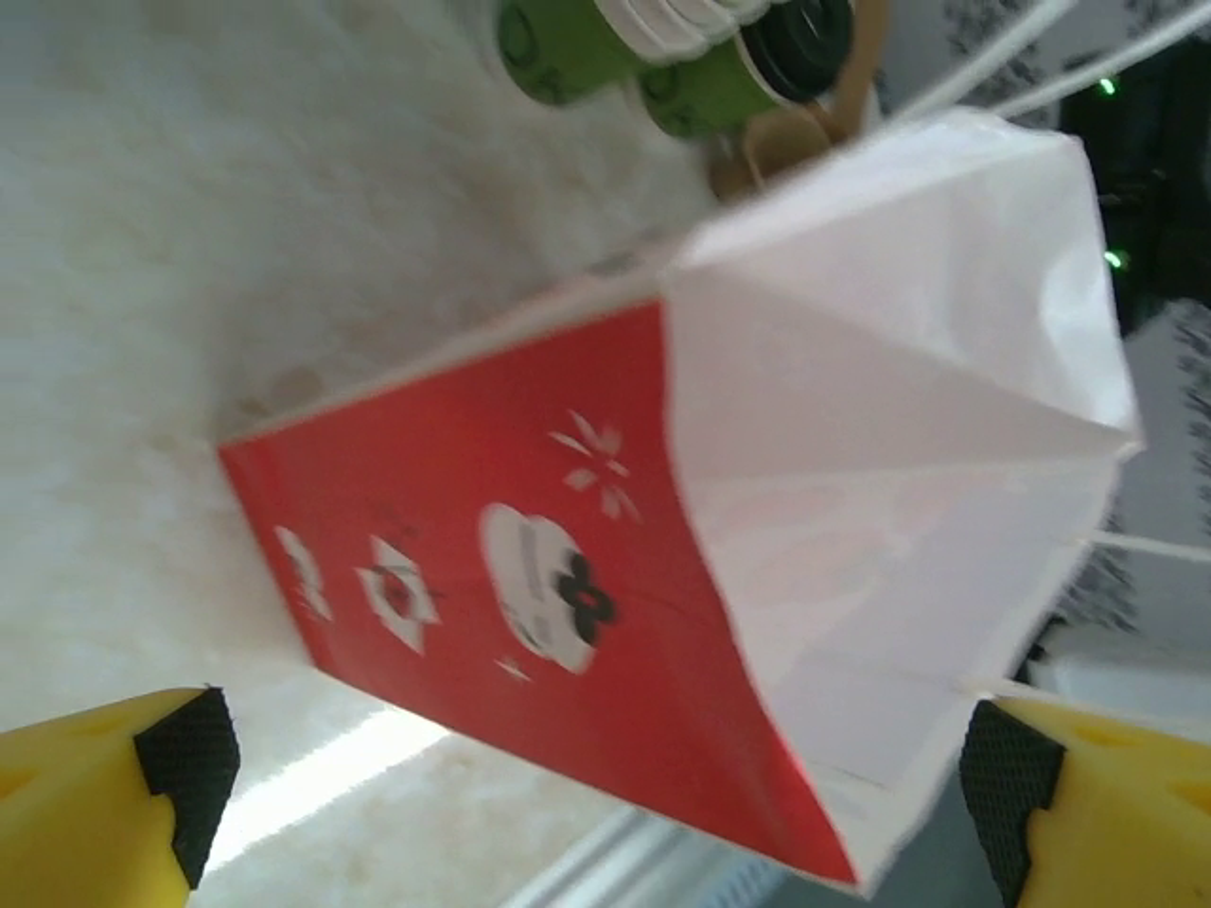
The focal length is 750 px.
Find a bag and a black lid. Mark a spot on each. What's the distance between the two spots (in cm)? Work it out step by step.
Bag: at (666, 473), depth ≈ 11.5 cm
Black lid: at (801, 42), depth ≈ 38.6 cm
Offset across the image ≈ 24.1 cm
Depth offset = 38.6 − 11.5 = 27.1 cm
Straight-line distance = √(offset across the image² + depth offset²) = √(24.1² + 27.1²) = 36.3 cm
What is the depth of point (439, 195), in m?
0.385
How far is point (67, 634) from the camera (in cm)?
27.5
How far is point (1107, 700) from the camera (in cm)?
43.4
